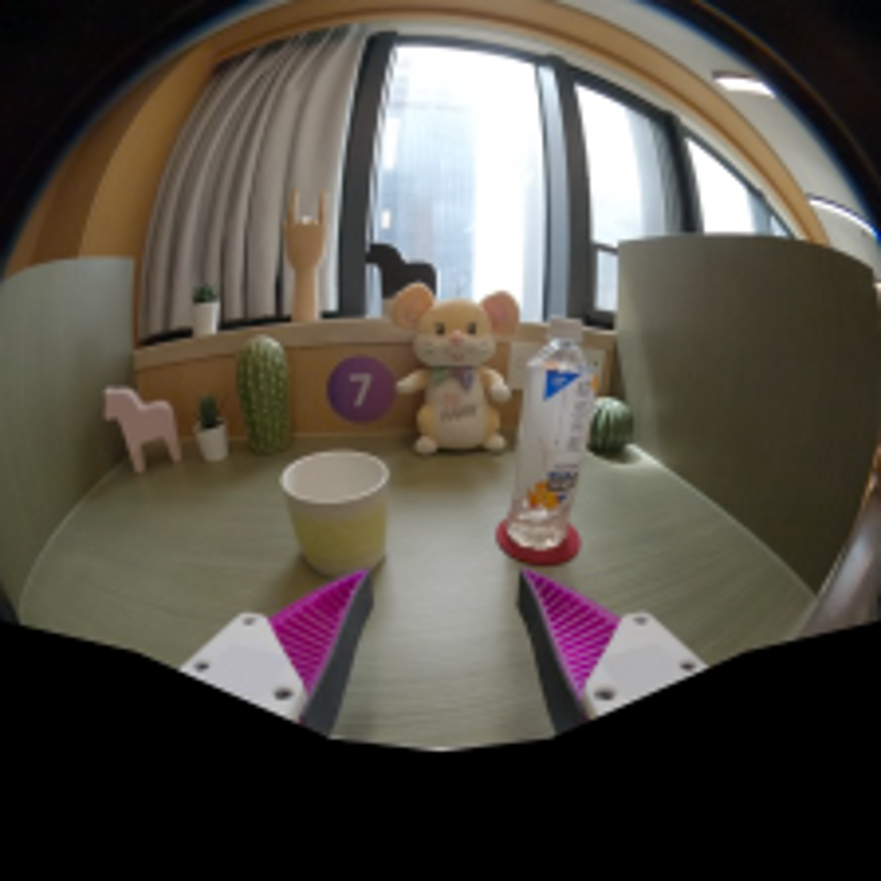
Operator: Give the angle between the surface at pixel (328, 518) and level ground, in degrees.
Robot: 86 degrees
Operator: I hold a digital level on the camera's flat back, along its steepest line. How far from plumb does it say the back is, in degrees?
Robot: 22 degrees
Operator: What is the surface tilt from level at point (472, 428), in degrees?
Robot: 83 degrees
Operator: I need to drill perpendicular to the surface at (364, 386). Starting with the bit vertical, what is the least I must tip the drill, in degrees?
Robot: 89 degrees
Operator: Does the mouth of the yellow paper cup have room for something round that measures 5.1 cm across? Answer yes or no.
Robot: Yes
